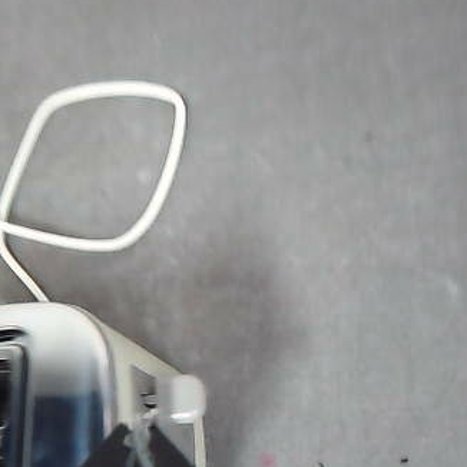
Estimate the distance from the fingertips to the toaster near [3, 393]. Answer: 24.9 cm, roughly.
